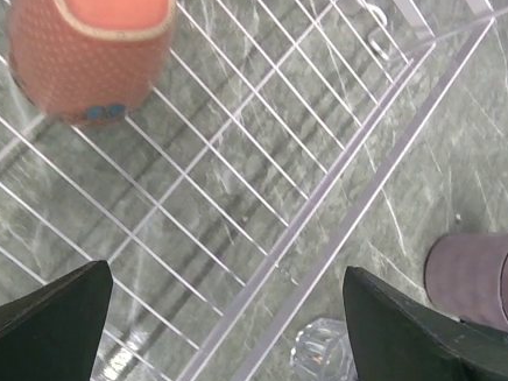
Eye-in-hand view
How far is the mauve mug at 498,281 in front of your fingers, counting only the direction they point? A rough figure will do.
~12 cm

Can you see if the mauve mug at 498,281 is left of the fingertips?
No

Should the TCP slide left or right to align with the salmon mug at 94,1?
Left

Along the gripper's pointing direction, how far is the fingertip plane from the salmon mug at 94,1? A rough figure will do.
~9 cm

